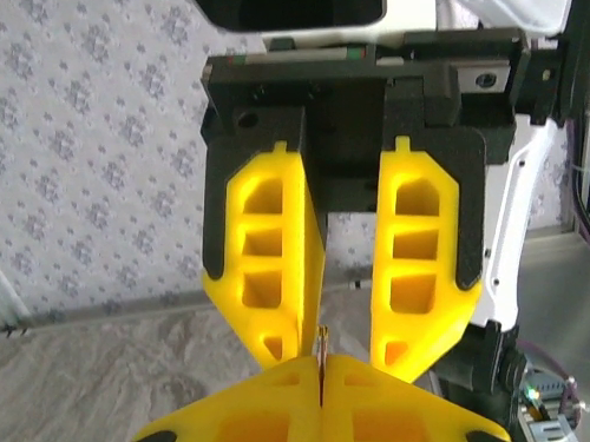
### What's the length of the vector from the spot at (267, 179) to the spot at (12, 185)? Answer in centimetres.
78.1

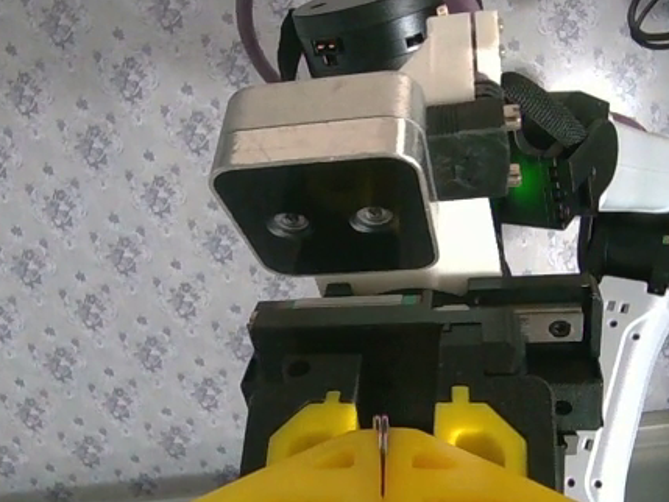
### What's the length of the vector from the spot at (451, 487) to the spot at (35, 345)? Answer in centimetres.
80.4

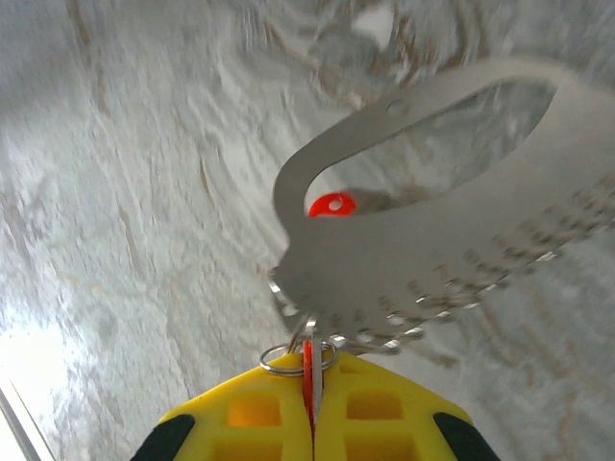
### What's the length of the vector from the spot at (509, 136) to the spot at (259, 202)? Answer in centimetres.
11.3

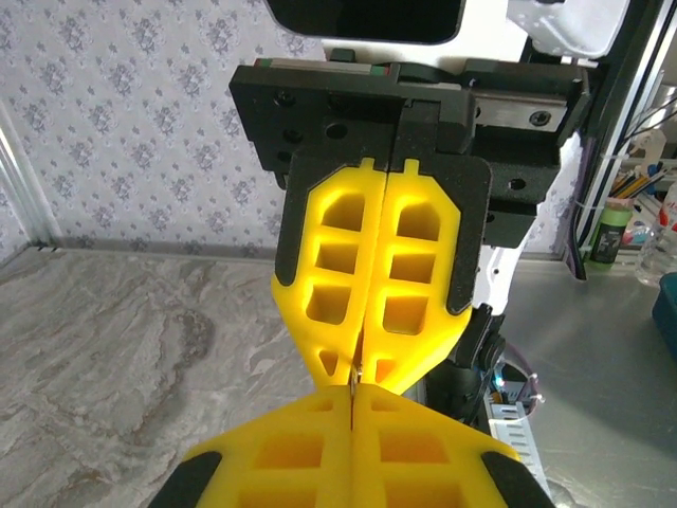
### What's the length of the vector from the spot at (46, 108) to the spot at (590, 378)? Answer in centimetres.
94.3

